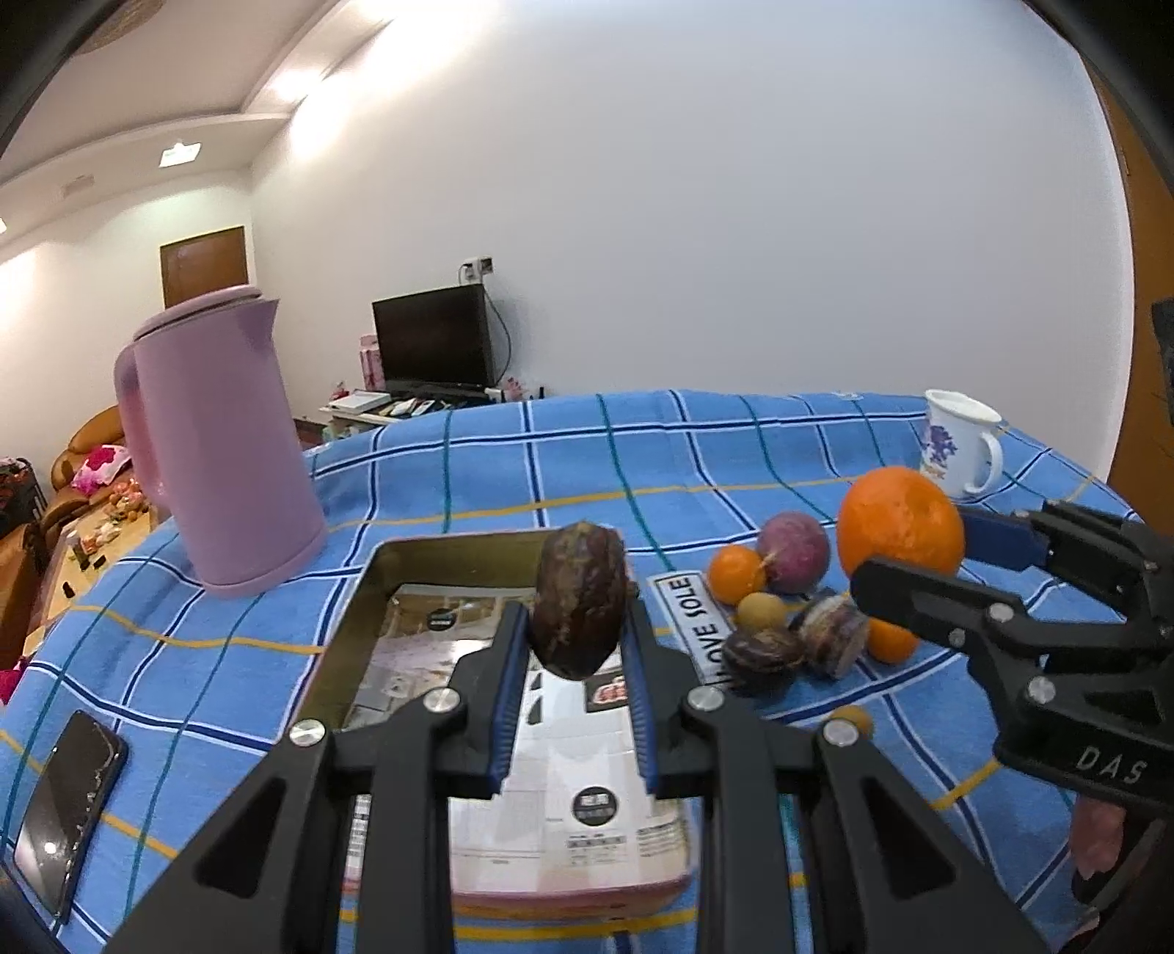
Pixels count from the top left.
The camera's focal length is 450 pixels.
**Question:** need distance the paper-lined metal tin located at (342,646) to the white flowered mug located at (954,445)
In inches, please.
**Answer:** 21.3 in

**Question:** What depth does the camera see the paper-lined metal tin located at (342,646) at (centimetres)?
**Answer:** 19.3 cm

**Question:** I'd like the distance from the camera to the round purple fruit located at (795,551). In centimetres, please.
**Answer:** 24.3 cm

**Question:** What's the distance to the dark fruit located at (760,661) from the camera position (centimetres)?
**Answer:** 18.8 cm

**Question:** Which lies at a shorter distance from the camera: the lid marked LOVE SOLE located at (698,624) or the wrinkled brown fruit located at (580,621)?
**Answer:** the wrinkled brown fruit

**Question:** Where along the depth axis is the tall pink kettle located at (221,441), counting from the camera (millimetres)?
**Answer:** 245 mm

